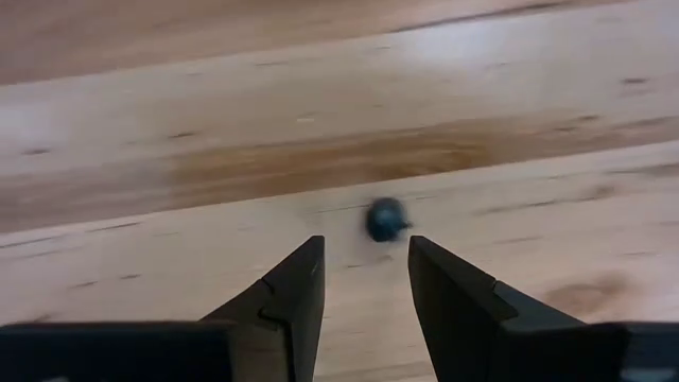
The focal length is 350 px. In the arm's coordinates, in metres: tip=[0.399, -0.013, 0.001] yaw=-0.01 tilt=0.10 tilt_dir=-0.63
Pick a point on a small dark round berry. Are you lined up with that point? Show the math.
Small dark round berry: at (387, 219)
Going straight down, the gripper lands at: (367, 234)
Gap right in the picture ≈ 0.007 m
Gap up in the picture ≈ 0.006 m
Picture right, in the arm's axes = (cos(yaw), sin(yaw)) = (cos(-0.01), sin(-0.01)) = (1.000, -0.010)
Picture up, in the arm's axes = (-sin(yaw), cos(yaw)) = (0.010, 1.000)
Move = gap right × picture right + gap up × picture up = 0.007 × (1.000, -0.010) + 0.006 × (0.010, 1.000) = (0.007, 0.006) m
New position = tip + move = (0.399, -0.013) + (0.007, 0.006) = (0.406, -0.007) m
Length of the move = √(0.007² + 0.006²) = 0.009 m
Lined up (within 0.02 m)? 0.009 < 0.02, so yes
